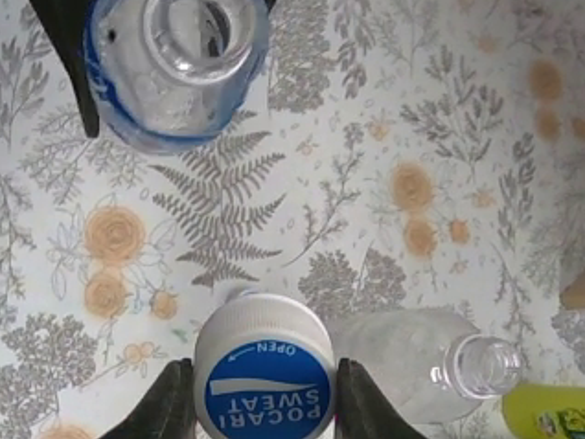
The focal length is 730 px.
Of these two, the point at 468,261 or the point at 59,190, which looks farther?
the point at 468,261

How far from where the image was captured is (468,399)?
1.125 ft

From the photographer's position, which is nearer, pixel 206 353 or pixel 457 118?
pixel 206 353

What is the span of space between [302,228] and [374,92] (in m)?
0.131

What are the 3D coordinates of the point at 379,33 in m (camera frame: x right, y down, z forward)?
(0.070, -0.148, 0.600)

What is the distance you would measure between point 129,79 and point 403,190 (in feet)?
1.251

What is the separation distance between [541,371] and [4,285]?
0.427 m

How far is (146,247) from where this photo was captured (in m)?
0.489

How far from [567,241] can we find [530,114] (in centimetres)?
11.6

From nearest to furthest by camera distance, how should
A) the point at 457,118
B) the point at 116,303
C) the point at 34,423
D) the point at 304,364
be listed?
the point at 304,364, the point at 34,423, the point at 116,303, the point at 457,118

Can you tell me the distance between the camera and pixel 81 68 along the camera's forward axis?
308 mm

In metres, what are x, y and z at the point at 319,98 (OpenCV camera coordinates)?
(0.020, -0.092, 0.565)

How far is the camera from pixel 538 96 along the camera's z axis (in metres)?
0.656

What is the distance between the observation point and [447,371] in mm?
341

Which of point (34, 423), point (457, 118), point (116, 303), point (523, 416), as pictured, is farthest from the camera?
point (457, 118)

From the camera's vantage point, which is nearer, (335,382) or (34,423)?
(335,382)

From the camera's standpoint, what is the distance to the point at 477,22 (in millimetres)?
643

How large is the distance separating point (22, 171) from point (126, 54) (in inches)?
10.88

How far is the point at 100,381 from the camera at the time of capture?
0.459 meters

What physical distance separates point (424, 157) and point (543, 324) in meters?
0.176

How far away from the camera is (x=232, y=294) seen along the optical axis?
0.506 meters

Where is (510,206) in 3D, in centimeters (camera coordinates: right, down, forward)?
(18.5, -1.0, 62.0)

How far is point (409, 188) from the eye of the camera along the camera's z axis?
58.2 cm
